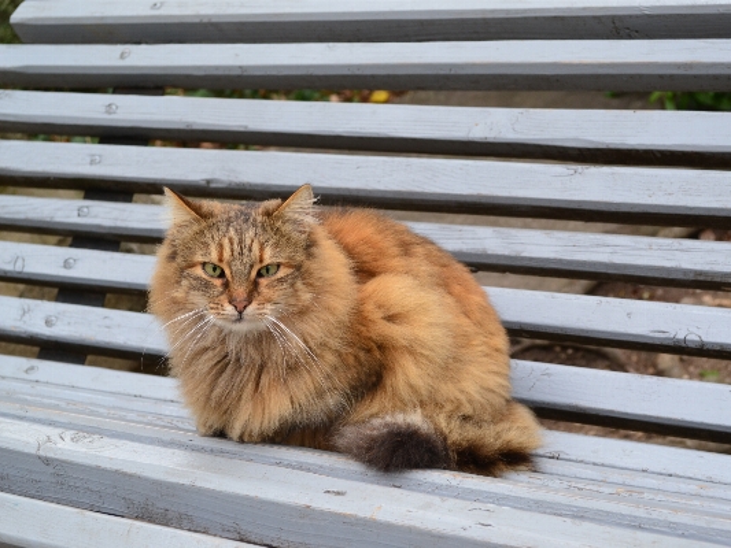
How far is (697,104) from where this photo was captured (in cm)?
411

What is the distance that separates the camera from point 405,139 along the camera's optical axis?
2.89 m

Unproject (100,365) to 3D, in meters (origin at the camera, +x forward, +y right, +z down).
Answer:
(3.77, -1.15, 0.39)

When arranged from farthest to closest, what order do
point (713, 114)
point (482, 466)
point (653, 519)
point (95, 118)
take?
1. point (95, 118)
2. point (713, 114)
3. point (482, 466)
4. point (653, 519)

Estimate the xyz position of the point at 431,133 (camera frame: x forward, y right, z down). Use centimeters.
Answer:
(286, 21, -46)

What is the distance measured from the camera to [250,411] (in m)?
2.09

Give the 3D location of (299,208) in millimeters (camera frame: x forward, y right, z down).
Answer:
(2143, -161, -160)

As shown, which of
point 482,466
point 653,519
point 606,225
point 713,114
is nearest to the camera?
point 653,519

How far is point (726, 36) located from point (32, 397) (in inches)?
90.2

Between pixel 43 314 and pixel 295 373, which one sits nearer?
pixel 295 373

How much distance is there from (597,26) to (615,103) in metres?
1.64

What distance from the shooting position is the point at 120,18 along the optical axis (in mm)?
3359

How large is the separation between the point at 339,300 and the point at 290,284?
130mm

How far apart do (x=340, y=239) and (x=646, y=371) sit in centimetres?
204

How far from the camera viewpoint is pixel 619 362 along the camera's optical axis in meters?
3.92

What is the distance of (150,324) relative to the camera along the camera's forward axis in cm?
289

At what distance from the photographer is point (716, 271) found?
96.1 inches

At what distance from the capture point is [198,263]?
2.12m

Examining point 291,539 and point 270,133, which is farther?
point 270,133

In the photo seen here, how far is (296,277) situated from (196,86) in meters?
1.47

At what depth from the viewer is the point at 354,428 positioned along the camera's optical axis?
1.99m

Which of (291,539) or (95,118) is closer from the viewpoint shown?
(291,539)

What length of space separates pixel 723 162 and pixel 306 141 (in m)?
1.34
